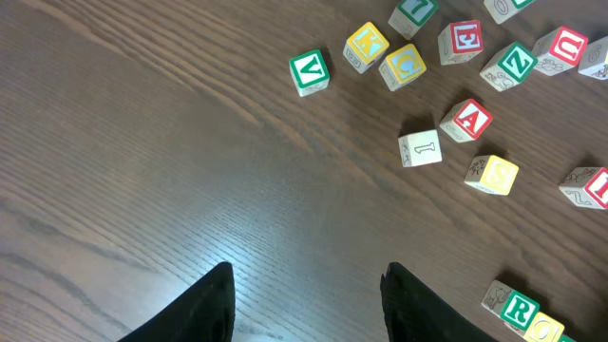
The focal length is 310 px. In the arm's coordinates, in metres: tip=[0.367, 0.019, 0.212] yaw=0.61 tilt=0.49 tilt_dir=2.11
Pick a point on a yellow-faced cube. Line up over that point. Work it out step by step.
Yellow-faced cube: pixel (492, 172)
Going straight down, the gripper lands at: (297, 211)
Error right in the picture ~ 0.182 m
Error up in the picture ~ 0.041 m
Picture right, in the arm's axes = (cos(yaw), sin(yaw)) = (cos(0.61), sin(0.61)) = (0.820, 0.573)
Picture up, in the arm's axes = (-sin(yaw), cos(yaw)) = (-0.573, 0.820)
Move = error right * picture right + error up * picture up = 0.182 * (0.820, 0.573) + 0.041 * (-0.573, 0.820) = (0.126, 0.138) m
Goal = tip + move = (0.367, 0.019) + (0.126, 0.138) = (0.493, 0.157) m
Distance to move = sqrt(0.126**2 + 0.138**2) = 0.187 m
Lined up before the move (within 0.02 m)? 0.187 >= 0.02, so no
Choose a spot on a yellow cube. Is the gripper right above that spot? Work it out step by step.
Yellow cube: pixel (545, 329)
Going straight down, the gripper lands at: (297, 211)
Error right in the picture ~ 0.233 m
Error up in the picture ~ -0.106 m
Picture right, in the arm's axes = (cos(yaw), sin(yaw)) = (cos(0.61), sin(0.61)) = (0.820, 0.573)
Picture up, in the arm's axes = (-sin(yaw), cos(yaw)) = (-0.573, 0.820)
Move = error right * picture right + error up * picture up = 0.233 * (0.820, 0.573) + (-0.106) * (-0.573, 0.820) = (0.252, 0.047) m
Goal = tip + move = (0.367, 0.019) + (0.252, 0.047) = (0.619, 0.066) m
Distance to move = sqrt(0.252**2 + 0.047**2) = 0.256 m
Lined up (within 0.02 m)? 0.256 >= 0.02, so no
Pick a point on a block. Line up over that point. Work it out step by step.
Block: pixel (366, 47)
Going straight down, the gripper lands at: (297, 211)
Error right in the picture ~ 0.063 m
Error up in the picture ~ 0.156 m
Picture right, in the arm's axes = (cos(yaw), sin(yaw)) = (cos(0.61), sin(0.61)) = (0.820, 0.573)
Picture up, in the arm's axes = (-sin(yaw), cos(yaw)) = (-0.573, 0.820)
Move = error right * picture right + error up * picture up = 0.063 * (0.820, 0.573) + 0.156 * (-0.573, 0.820) = (-0.038, 0.164) m
Goal = tip + move = (0.367, 0.019) + (-0.038, 0.164) = (0.329, 0.183) m
Distance to move = sqrt((-0.038)**2 + 0.164**2) = 0.168 m
Lined up before the move (within 0.02 m)? 0.168 >= 0.02, so no
